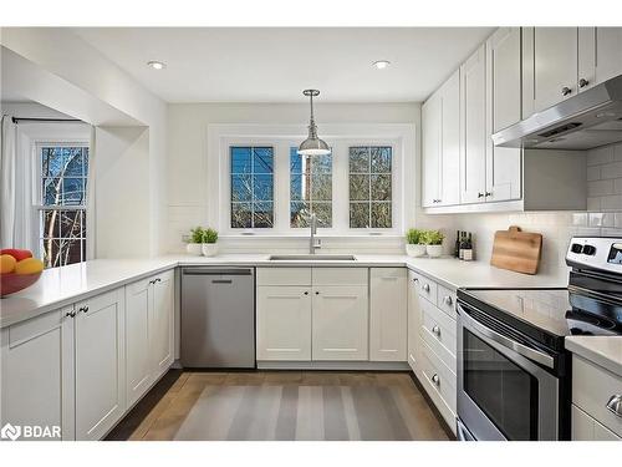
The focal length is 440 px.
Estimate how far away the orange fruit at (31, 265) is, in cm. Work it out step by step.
Endpoints: (15, 268), (43, 264)
Real size ≈ 11.4 cm
Apparent size = sqrt((43 - 15)^2 + (268 - 264)^2) = 28 px
Depth = focal length * real size / apparent size = 440 * 11.4 / 28 = 179.1 cm
